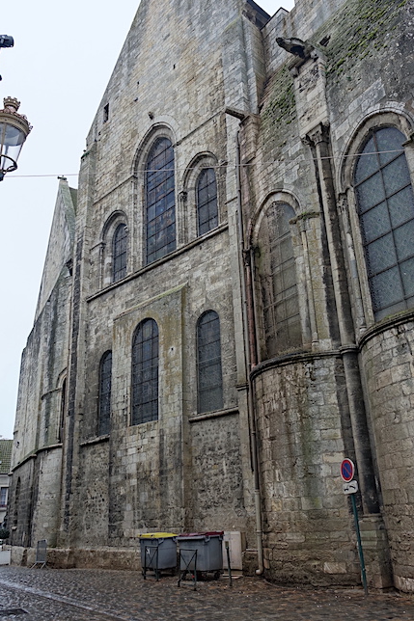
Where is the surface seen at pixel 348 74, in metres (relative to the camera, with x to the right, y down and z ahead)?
(2.70, -4.49, 10.77)

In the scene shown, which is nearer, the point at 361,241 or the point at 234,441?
the point at 361,241

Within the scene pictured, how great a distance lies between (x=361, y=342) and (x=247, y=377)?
3.24 metres

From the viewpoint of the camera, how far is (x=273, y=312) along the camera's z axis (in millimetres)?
11705

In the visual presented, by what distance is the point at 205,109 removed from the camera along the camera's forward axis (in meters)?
15.9

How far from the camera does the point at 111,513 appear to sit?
580 inches

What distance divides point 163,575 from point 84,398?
6.68 m

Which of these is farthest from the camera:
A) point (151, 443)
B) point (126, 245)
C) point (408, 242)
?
point (126, 245)

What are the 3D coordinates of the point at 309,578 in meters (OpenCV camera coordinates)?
(1.61, 4.20, 9.10)

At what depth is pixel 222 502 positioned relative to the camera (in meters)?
12.2

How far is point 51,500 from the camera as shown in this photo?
17663mm

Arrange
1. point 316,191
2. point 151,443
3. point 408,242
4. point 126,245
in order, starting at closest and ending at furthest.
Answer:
point 408,242 → point 316,191 → point 151,443 → point 126,245

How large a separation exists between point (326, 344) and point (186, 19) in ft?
41.9

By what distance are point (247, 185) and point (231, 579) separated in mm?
8136

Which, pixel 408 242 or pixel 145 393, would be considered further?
pixel 145 393

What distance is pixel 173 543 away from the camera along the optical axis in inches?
446

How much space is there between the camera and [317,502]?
9270 mm

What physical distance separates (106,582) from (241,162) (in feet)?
31.3

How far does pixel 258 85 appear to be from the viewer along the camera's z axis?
14.5 meters

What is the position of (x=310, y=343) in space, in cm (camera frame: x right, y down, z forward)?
(186, 60, 1033)

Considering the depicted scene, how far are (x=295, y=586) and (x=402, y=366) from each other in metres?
3.96

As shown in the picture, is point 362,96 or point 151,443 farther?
point 151,443

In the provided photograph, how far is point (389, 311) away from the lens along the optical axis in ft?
30.1
